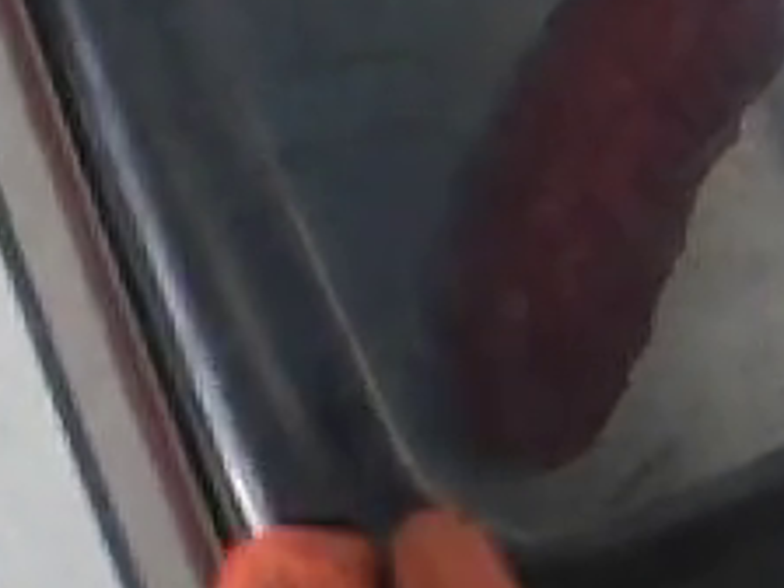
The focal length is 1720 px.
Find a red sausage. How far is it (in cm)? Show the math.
Pixel: (635, 82)
Edges: (534, 51), (717, 154)
Span in pixels = √((717 − 534)² + (154 − 51)²) = 210 px
Actual span ≈ 2.7 cm
Depth = focal length × actual span ÷ span in pixels = 1720 × 2.7 ÷ 210 = 22.1 cm
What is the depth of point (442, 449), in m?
0.224
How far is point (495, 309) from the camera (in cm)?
22.2
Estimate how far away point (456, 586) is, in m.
0.103
